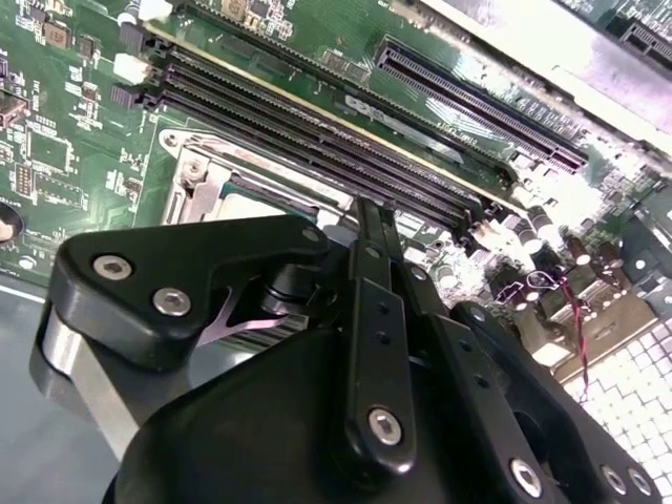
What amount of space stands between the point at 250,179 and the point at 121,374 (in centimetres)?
11.3

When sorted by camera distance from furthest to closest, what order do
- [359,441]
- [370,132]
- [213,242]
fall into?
[370,132]
[213,242]
[359,441]

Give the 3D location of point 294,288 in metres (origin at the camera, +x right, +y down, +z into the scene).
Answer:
(-0.010, 0.010, 0.108)

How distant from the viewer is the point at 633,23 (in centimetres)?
12.7

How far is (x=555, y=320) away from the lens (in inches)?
8.09

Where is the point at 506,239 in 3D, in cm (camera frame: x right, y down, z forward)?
(8.0, -0.5, 19.4)

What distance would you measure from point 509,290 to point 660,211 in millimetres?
69

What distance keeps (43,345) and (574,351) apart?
0.708 feet

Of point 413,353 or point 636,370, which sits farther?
point 636,370

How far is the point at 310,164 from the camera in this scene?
16.6 cm

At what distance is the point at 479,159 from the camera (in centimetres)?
16.1

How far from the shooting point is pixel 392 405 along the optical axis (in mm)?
67

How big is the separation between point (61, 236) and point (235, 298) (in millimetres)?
151

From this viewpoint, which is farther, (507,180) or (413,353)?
(507,180)

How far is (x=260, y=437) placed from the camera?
0.198 ft

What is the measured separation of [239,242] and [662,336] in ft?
0.59

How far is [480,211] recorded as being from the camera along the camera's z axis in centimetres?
17.5

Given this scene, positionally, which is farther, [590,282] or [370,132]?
[590,282]

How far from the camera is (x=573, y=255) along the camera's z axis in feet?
0.62

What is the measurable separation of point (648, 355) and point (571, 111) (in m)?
0.14

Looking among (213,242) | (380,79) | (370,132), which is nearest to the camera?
(213,242)

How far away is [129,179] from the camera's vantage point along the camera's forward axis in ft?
0.59

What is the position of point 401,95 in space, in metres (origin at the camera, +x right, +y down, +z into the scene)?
(0.025, -0.057, 0.153)
